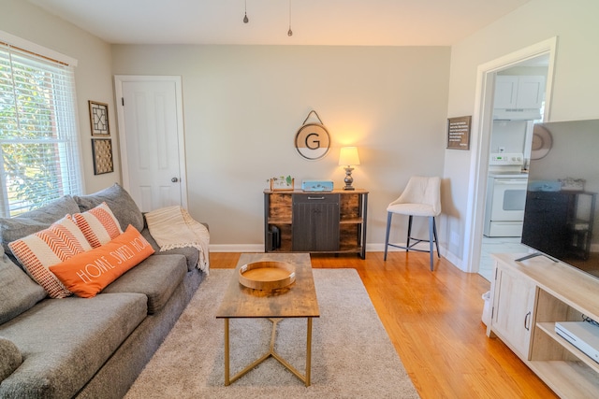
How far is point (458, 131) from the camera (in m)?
3.875
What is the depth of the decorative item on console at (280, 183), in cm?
423.0
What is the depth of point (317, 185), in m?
4.066
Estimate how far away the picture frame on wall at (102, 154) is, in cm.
378.3
